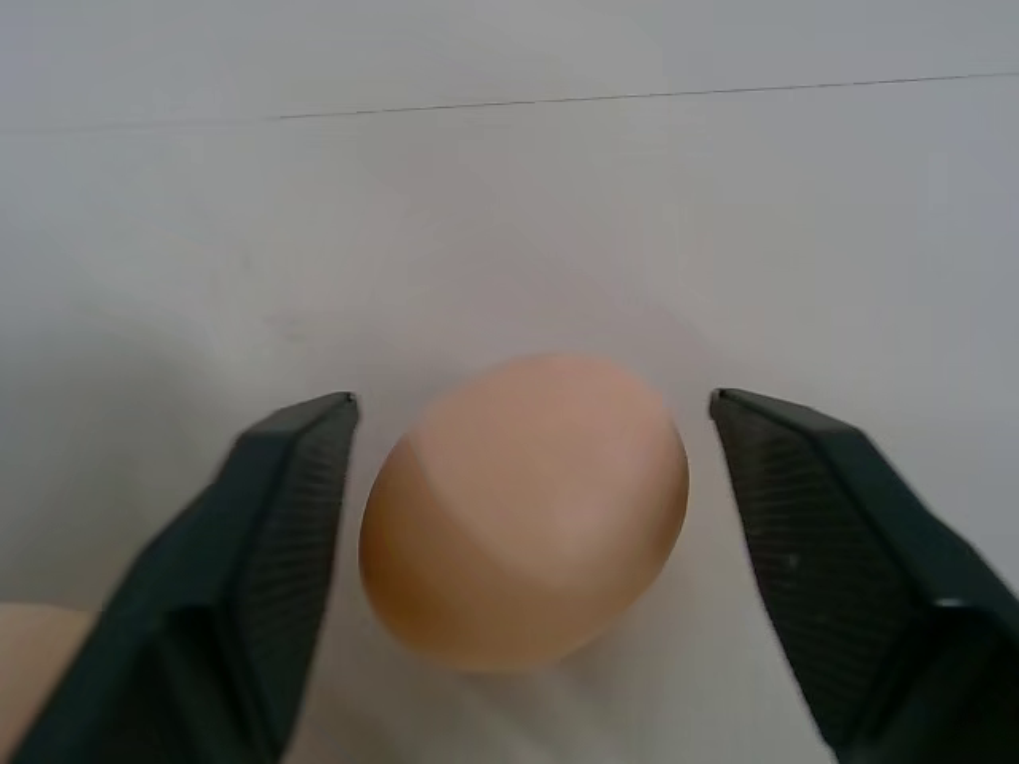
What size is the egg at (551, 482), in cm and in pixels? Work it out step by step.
Real span ≈ 5.0 cm
Edges: (397, 637), (647, 387)
Span in the image = √((647 - 397)² + (637 - 387)²) = 354 px
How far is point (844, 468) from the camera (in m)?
0.07
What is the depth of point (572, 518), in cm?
8.0
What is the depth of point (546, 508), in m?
0.08
